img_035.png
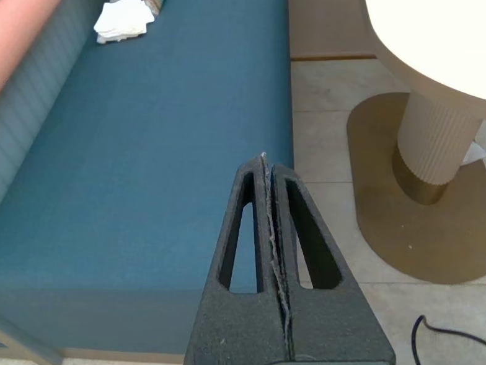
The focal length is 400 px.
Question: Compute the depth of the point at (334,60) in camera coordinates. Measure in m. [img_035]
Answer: It's about 1.619 m away.

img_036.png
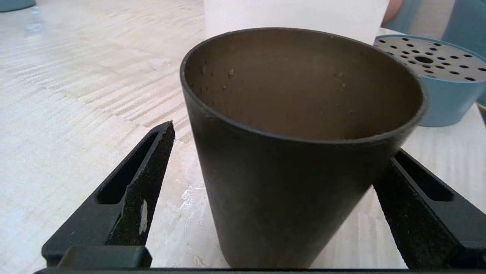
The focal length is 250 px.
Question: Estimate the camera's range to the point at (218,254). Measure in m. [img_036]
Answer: Estimated at 0.155 m.

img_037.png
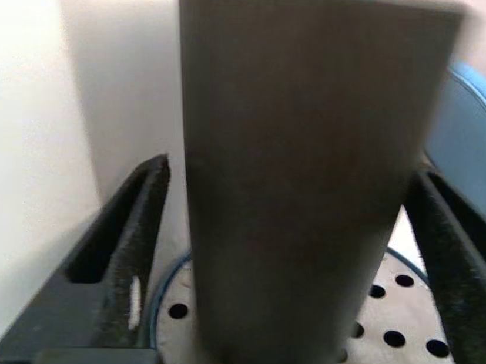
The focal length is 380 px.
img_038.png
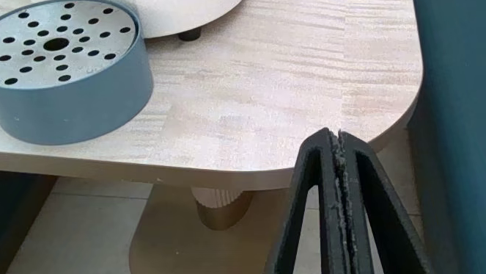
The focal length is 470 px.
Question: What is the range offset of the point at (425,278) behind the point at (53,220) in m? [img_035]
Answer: by 0.341 m

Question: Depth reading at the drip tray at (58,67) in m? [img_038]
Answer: I'd estimate 0.340 m.

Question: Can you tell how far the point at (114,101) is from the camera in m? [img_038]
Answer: About 0.347 m from the camera.

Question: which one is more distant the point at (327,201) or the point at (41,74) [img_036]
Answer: The point at (41,74), I'd say.

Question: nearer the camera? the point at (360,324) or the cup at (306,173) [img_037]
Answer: The cup at (306,173) sits closer.

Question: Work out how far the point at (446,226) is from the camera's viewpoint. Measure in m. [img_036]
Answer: Roughly 0.092 m from the viewpoint.

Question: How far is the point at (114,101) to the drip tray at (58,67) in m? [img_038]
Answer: Around 0.042 m.

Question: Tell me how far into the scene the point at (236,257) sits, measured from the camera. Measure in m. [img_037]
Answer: Depth: 0.116 m.

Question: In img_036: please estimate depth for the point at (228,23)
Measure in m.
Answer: Depth: 0.250 m.

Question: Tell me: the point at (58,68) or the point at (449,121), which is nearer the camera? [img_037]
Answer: The point at (58,68) is nearer the lens.

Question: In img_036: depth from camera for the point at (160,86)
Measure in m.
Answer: Maybe 0.322 m.

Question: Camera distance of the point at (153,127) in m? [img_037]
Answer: About 0.150 m.

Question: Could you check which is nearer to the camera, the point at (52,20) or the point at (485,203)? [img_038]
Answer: The nearer one is the point at (52,20).

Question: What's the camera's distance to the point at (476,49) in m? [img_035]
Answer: Maybe 0.392 m.

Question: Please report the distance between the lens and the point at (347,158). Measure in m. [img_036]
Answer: About 0.082 m from the camera.

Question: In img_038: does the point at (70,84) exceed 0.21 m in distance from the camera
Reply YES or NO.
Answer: YES

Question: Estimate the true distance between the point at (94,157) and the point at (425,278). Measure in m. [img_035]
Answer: Somewhere around 0.829 m.

